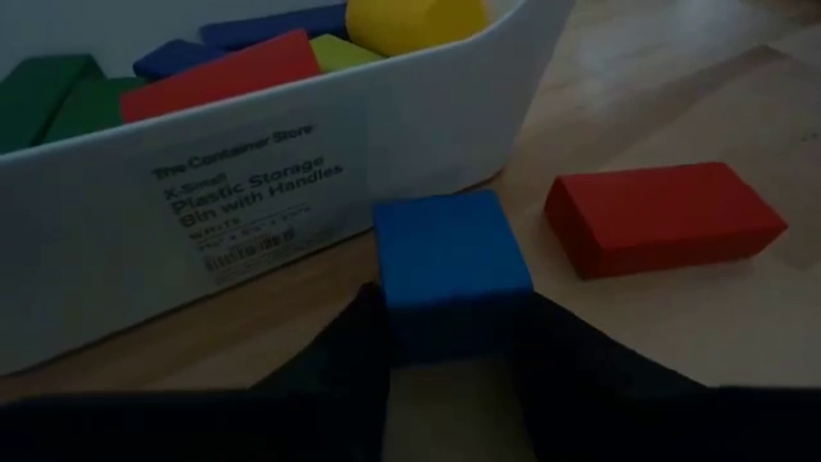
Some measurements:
Prompt: Two claims: the red bar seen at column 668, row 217 is to the left of the small blue cube seen at column 452, row 262, or the red bar is to the right of the small blue cube seen at column 452, row 262, from the camera's view. Which direction appears in the true claim: left or right?
Response: Right.

Prompt: After img = np.fliplr(img), which side of the red bar is the small blue cube seen at column 452, row 262 on, left or right?
Response: Right.

Prompt: Would it be accurate to say the small blue cube seen at column 452, row 262 is farther from the camera than the yellow block seen at column 394, row 26?
Response: No.

